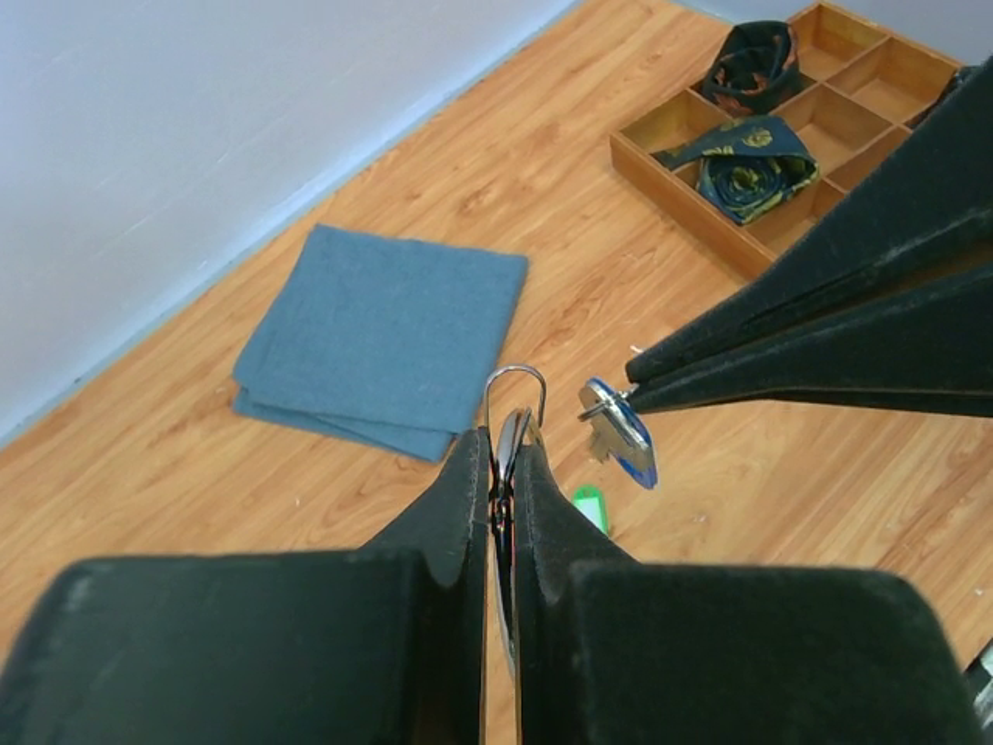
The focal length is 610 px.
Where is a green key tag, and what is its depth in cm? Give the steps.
Pixel: (598, 505)
Opposite edges: (578, 488), (607, 517)
Size in pixels = sqrt((607 - 578)**2 + (517 - 488)**2) = 41 px
True size ~ 3.0 cm
Depth = focal length * true size / size in pixels = 610 * 3.0 / 41 = 44.6 cm
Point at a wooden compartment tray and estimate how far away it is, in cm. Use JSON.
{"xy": [871, 78], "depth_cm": 58.2}
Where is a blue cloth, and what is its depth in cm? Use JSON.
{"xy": [374, 349], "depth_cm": 55.9}
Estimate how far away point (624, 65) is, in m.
0.69
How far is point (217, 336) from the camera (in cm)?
63.7
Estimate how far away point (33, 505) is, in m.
0.59
